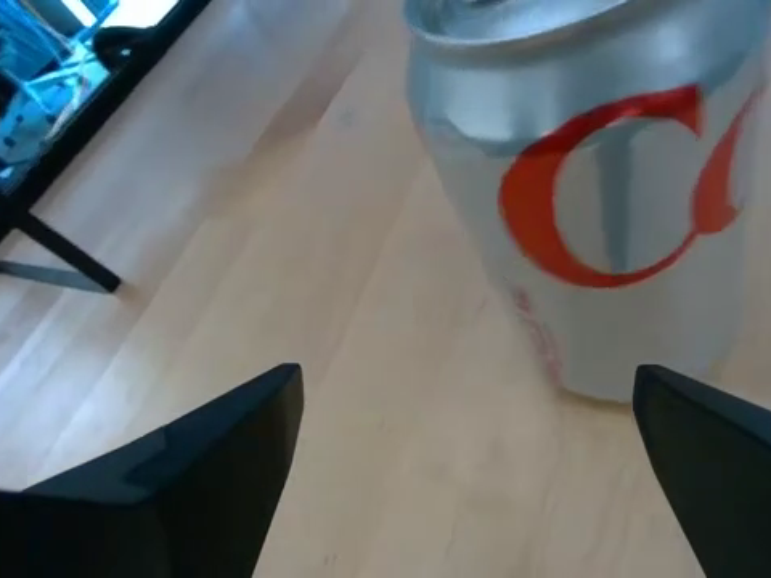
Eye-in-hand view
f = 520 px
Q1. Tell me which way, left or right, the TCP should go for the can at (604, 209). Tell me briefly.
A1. Right, no doubt.

